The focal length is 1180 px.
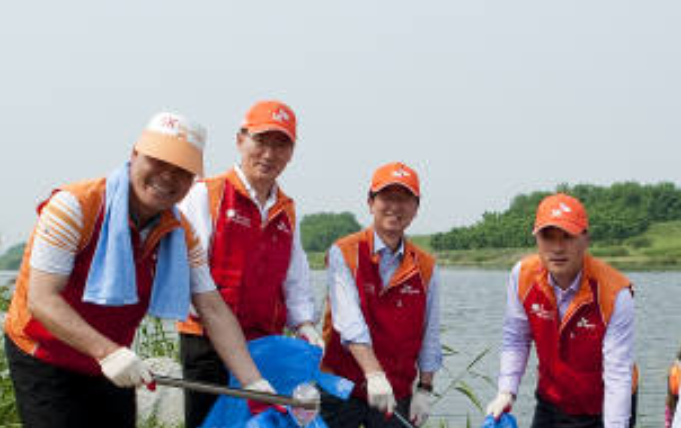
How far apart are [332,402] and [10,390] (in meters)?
1.38

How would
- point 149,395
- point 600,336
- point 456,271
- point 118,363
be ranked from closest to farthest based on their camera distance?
1. point 118,363
2. point 600,336
3. point 149,395
4. point 456,271

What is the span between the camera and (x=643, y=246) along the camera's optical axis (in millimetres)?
50224

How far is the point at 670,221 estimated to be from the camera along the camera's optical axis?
55.3 metres

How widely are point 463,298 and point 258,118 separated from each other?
29030mm

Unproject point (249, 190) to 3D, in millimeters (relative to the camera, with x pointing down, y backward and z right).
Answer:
(-87, -4698, -346)

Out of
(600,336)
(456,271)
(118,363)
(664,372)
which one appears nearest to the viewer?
(118,363)

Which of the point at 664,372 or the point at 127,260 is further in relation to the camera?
the point at 664,372

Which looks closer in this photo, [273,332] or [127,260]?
[127,260]

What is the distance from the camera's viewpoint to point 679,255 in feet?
151

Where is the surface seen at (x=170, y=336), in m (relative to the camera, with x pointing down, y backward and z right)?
(0.70, -6.85, -0.95)

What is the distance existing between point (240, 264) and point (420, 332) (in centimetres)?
83

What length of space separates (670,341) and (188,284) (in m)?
17.0

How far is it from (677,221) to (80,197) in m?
55.5

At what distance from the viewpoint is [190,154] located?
4.01 metres

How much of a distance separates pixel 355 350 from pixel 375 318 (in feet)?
0.69

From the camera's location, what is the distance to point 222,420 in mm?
4432

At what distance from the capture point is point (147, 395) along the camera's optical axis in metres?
6.45

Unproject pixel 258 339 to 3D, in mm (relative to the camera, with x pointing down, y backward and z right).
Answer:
(505, -4791, -325)

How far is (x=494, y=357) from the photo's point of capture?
56.8 feet

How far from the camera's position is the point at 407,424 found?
4.73 meters

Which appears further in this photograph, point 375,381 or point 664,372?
point 664,372

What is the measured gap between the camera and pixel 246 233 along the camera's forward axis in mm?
4689
